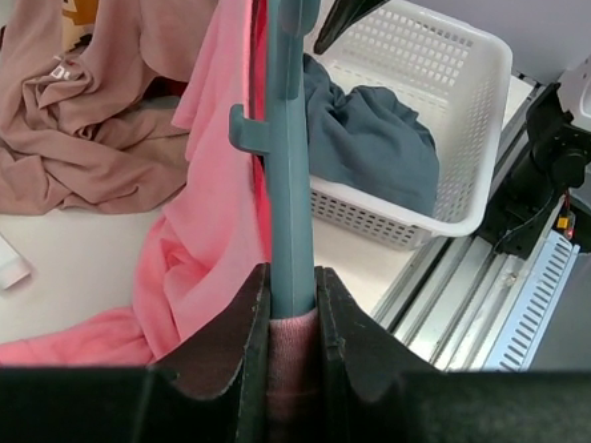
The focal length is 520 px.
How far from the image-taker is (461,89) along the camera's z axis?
0.70m

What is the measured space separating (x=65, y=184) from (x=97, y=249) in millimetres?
76

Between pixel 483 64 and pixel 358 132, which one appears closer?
pixel 358 132

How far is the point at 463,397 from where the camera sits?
1.30 inches

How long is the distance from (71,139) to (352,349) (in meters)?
0.52

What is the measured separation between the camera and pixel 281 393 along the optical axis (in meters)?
0.11

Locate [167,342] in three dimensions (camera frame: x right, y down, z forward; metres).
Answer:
(-0.099, 0.094, 0.406)

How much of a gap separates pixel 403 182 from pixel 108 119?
1.050 ft

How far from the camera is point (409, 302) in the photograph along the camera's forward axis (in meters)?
0.55

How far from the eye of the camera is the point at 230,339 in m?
0.09

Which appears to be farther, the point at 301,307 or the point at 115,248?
the point at 115,248

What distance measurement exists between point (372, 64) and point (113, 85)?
37.2cm

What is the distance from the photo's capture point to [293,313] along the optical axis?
11.7 cm

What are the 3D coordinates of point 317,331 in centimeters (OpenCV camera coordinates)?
(0.5, 2.4, 11.5)

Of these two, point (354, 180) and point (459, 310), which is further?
point (459, 310)

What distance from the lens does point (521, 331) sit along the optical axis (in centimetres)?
54.2

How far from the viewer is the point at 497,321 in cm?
54.5

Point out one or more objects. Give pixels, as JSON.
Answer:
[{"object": "shirt", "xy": [217, 178]}, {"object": "hanger", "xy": [293, 111]}]
